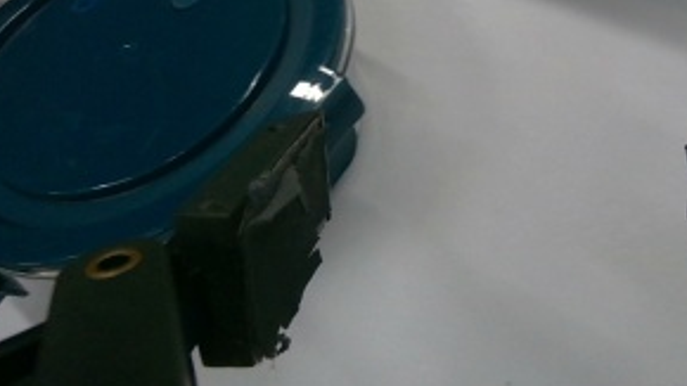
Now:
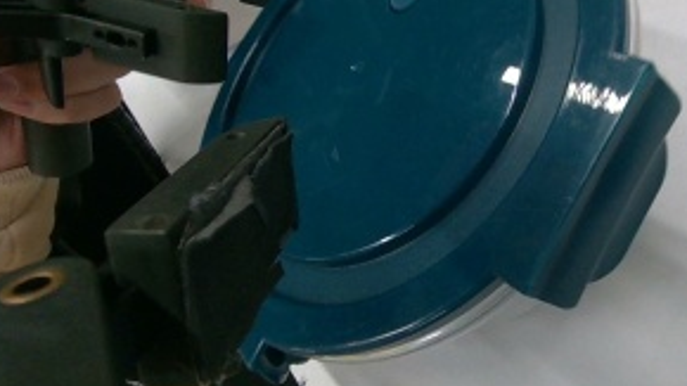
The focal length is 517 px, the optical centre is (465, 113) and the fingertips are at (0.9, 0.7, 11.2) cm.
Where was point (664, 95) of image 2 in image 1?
[353, 100]
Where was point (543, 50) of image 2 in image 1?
[282, 59]
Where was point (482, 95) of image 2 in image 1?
[230, 81]
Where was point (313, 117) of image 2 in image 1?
[77, 81]
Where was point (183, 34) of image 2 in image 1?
out of view
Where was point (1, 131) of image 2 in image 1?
out of view
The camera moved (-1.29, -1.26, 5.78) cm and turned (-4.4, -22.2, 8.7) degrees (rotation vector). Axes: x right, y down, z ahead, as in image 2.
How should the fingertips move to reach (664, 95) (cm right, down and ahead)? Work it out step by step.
Same point in image 1: (353, 100)
Lens distortion: small
Without the rotation = (353, 100) rotated by (4.4, 22.2, -8.7) degrees = (551, 62)
Parallax in x = 551 - 664 = -113 px
Pixels from centre = 551 - 465 = 86 px
Depth = (focal length * move right - pixels from centre * move ahead) / parallax = (517 * (-1.29) - 86 * 5.78) / (-113) = (-666.93 - 497.08) / (-113) = -1164.01 / (-113) = 10.3 cm
Right of the camera = (x - centre x) * depth / focal length = (664 - 465) * 10.3 / 517 = 4.0 cm
Down from the camera = (y - centre y) * depth / focal length = (95 - 113) * 10.3 / 517 = -0.4 cm
From the fingertips = (right, down, depth) - fingertips = (4.0, -0.4, 10.3) - (0.9, 0.7, 11.2) = (3.1, -1.1, -0.9) cm
Would the fingertips close on that exact spot? maybe
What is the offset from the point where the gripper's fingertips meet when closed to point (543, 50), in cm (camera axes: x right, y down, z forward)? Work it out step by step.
Same point in image 1: (282, 59)
Lens distortion: small
Without the rotation = (282, 59) rotated by (4.4, 22.2, -8.7) degrees = (480, 35)
Parallax in x = 480 - 543 = -63 px
Pixels from centre = 480 - 465 = 15 px
Depth = (focal length * move right - pixels from centre * move ahead) / parallax = (517 * (-1.29) - 15 * 5.78) / (-63) = (-666.93 - 86.7) / (-63) = -753.63 / (-63) = 12.0 cm
Right of the camera = (x - centre x) * depth / focal length = (543 - 465) * 12.0 / 517 = 1.8 cm
Down from the camera = (y - centre y) * depth / focal length = (50 - 113) * 12.0 / 517 = -1.5 cm
From the fingertips = (right, down, depth) - fingertips = (1.8, -1.5, 12.0) - (0.9, 0.7, 11.2) = (0.9, -2.2, 0.8) cm
Would the fingertips close on that exact spot? maybe
